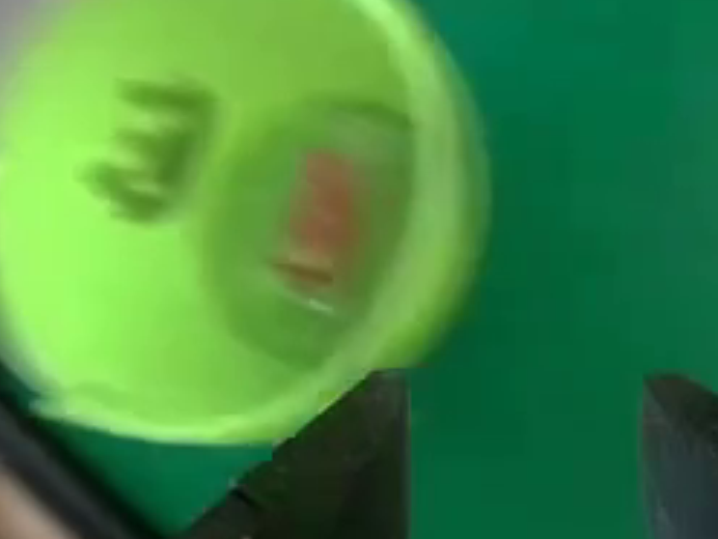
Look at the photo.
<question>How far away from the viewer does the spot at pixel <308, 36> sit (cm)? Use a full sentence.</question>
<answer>Seen from the camera, the spot at pixel <308, 36> lies at a depth of 32.4 centimeters.</answer>
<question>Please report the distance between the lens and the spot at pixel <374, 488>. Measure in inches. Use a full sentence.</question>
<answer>The estimated depth of the spot at pixel <374, 488> from the camera is 3.1 inches.</answer>
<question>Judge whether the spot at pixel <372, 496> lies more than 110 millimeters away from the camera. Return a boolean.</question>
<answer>False</answer>
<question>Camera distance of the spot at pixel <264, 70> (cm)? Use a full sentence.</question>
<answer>Looking through the camera, the spot at pixel <264, 70> is about 35.2 centimeters away.</answer>
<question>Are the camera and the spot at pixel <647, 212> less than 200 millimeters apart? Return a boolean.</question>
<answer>False</answer>
